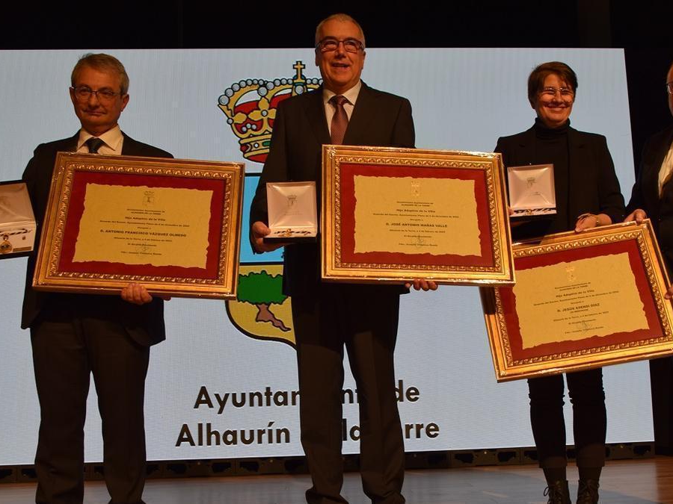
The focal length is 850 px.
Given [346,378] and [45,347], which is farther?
[346,378]

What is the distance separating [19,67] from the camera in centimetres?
479

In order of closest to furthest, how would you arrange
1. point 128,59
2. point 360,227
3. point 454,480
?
point 360,227 → point 454,480 → point 128,59

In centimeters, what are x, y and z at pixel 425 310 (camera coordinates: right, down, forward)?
(49, 32, 466)

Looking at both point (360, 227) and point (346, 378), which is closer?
point (360, 227)

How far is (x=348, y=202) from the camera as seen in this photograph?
2490mm

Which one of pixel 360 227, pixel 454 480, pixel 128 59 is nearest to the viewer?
pixel 360 227

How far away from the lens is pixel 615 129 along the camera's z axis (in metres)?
4.84

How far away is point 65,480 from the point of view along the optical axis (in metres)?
2.57

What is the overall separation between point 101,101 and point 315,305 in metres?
0.93

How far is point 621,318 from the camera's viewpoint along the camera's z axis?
8.44 feet

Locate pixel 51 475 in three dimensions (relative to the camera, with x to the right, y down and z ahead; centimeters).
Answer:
(-84, 66, 257)

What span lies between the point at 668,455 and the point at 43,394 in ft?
12.2

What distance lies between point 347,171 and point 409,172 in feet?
0.62

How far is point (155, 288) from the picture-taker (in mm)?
2521

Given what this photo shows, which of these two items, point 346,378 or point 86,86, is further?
point 346,378

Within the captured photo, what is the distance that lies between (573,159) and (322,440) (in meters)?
1.24

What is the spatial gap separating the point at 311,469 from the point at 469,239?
818 millimetres

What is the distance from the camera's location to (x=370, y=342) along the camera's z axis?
255 cm

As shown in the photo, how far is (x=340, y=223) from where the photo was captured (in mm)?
2464

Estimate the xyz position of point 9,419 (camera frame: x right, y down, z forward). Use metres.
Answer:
(-1.70, 0.87, 4.54)

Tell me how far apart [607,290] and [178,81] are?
2986mm

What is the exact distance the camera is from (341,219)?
2.47 metres
